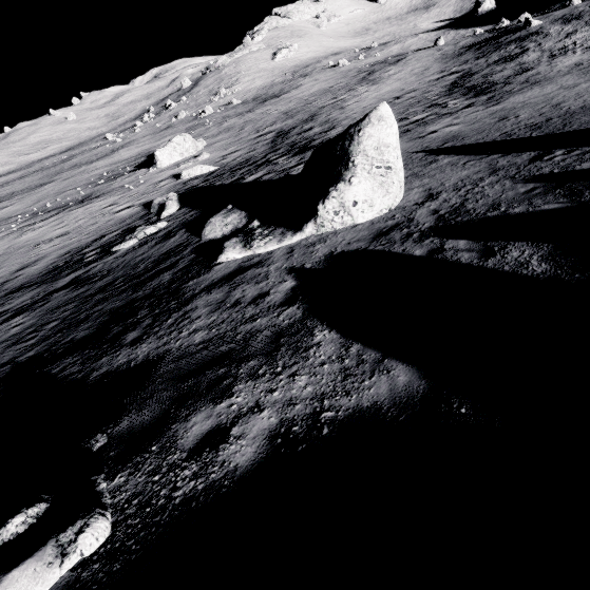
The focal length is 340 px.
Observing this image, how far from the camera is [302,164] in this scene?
66.3 feet

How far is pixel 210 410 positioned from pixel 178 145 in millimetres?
36729

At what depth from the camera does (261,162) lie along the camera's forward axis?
2487 centimetres

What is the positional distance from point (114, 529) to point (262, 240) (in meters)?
8.54

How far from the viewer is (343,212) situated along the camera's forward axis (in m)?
10.00

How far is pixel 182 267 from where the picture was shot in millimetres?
12031

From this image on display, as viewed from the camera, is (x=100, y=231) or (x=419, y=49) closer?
(x=100, y=231)

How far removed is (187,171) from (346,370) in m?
27.1

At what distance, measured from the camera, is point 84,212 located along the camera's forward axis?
1081 inches

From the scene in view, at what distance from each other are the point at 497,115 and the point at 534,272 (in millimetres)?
14662

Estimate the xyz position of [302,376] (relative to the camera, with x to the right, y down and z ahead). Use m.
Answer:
(0.12, 1.29, 5.34)

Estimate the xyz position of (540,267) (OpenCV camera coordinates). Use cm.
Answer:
(424, -47, 582)

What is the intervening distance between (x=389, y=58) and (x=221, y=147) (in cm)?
4281

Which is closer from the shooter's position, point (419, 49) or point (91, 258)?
point (91, 258)

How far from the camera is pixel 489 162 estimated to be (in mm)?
11140

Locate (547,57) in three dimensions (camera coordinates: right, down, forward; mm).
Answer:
(21040, -19771, 28321)

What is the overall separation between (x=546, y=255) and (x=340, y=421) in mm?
4837

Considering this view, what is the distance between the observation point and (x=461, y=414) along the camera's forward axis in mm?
3984

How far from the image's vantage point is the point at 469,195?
942 centimetres

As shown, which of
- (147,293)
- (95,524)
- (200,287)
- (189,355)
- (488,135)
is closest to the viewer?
(95,524)

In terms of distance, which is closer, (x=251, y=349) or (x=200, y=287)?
(x=251, y=349)

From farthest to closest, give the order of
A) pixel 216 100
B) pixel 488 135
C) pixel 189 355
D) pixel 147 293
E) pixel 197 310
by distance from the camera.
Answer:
pixel 216 100 > pixel 488 135 > pixel 147 293 > pixel 197 310 > pixel 189 355

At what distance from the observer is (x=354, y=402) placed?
4.66 m
